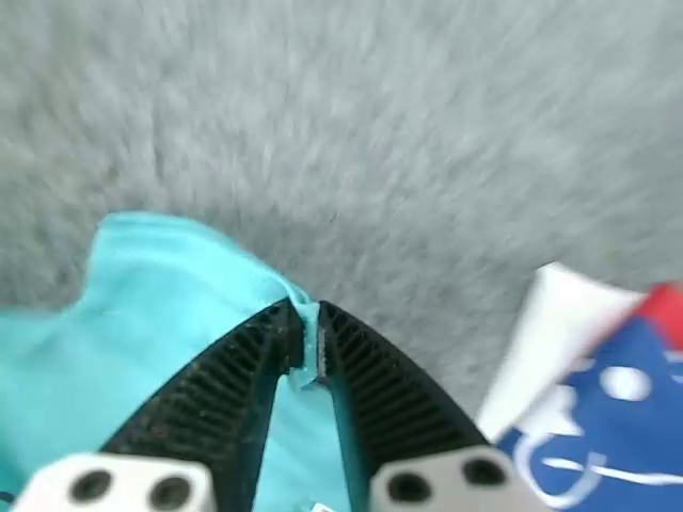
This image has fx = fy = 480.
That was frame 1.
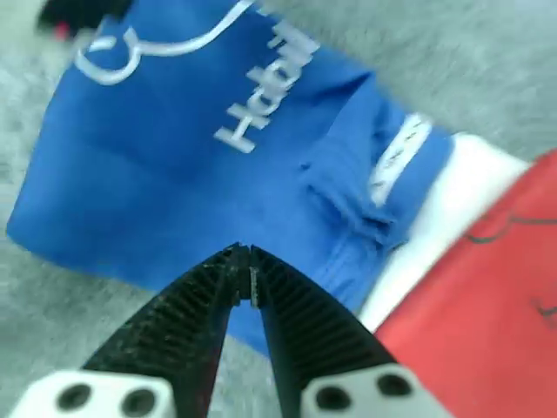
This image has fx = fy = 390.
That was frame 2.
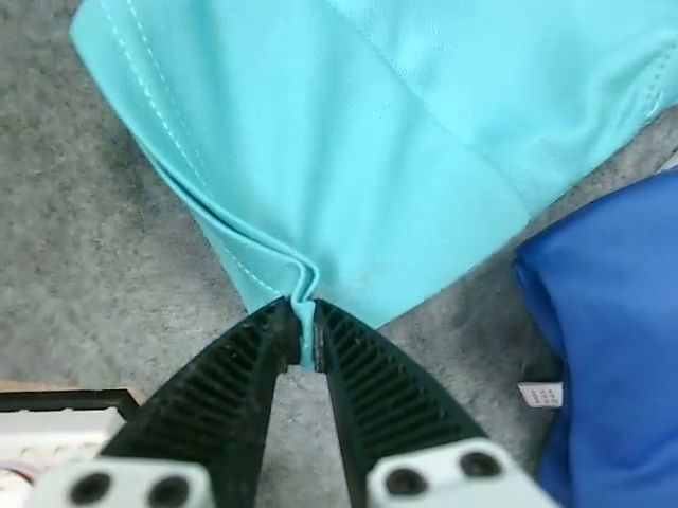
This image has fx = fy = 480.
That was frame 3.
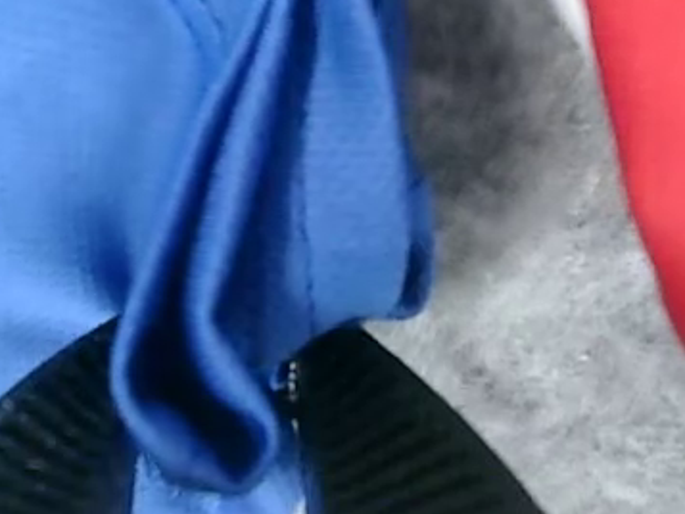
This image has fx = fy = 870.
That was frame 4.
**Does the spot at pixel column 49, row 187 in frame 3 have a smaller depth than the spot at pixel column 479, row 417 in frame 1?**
yep

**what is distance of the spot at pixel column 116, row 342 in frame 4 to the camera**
114 mm

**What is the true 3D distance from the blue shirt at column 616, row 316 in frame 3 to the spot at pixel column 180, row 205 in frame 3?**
148 mm

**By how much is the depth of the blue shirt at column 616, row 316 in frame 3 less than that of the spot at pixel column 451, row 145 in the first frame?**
28 mm

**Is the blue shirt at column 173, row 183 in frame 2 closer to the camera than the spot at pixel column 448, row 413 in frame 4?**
nope

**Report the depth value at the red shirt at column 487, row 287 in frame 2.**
188 mm

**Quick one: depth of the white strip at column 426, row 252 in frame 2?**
199 mm

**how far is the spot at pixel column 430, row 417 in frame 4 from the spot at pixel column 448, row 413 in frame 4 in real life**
2 mm

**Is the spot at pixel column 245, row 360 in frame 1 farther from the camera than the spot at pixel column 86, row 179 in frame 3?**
nope

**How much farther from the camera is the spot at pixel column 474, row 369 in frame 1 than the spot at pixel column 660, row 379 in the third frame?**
37 mm

